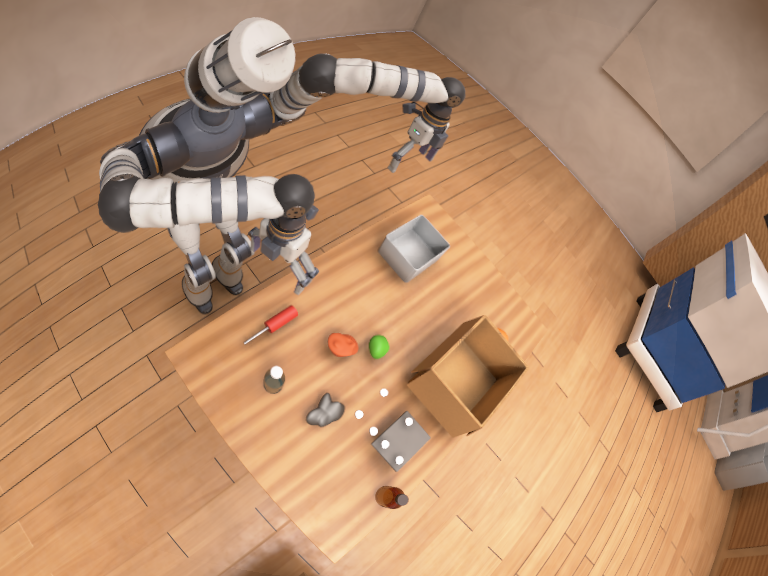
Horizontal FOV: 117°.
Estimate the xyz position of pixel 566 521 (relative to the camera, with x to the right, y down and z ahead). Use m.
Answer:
(1.025, 1.311, 1.646)

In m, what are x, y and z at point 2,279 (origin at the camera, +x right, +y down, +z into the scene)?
(-1.911, -0.043, 1.178)

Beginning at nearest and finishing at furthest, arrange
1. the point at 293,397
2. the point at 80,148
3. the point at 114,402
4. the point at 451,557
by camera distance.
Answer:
the point at 293,397, the point at 114,402, the point at 451,557, the point at 80,148

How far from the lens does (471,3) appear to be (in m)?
2.885

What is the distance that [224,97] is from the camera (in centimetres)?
57.9

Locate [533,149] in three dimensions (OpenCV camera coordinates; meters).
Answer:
(1.386, -1.284, 3.123)

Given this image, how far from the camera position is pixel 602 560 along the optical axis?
1586 millimetres

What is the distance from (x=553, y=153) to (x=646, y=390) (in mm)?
2326

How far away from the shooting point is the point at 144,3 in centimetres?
148.6

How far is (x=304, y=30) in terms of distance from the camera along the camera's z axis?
2.635 metres

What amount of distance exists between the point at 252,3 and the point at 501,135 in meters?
2.332

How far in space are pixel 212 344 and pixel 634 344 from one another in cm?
255.1

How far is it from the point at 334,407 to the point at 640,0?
3490 millimetres

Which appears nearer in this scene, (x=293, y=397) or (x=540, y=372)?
(x=293, y=397)

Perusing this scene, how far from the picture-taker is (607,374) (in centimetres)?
221.7

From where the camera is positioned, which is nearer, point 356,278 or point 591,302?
point 356,278

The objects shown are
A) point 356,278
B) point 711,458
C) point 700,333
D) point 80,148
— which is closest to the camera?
point 356,278

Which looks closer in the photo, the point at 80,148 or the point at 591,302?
the point at 80,148

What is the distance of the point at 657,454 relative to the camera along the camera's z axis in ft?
6.838

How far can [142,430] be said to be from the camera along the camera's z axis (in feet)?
4.025

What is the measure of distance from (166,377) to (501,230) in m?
2.154

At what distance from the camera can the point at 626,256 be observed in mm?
2949

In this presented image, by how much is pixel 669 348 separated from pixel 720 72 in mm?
2168
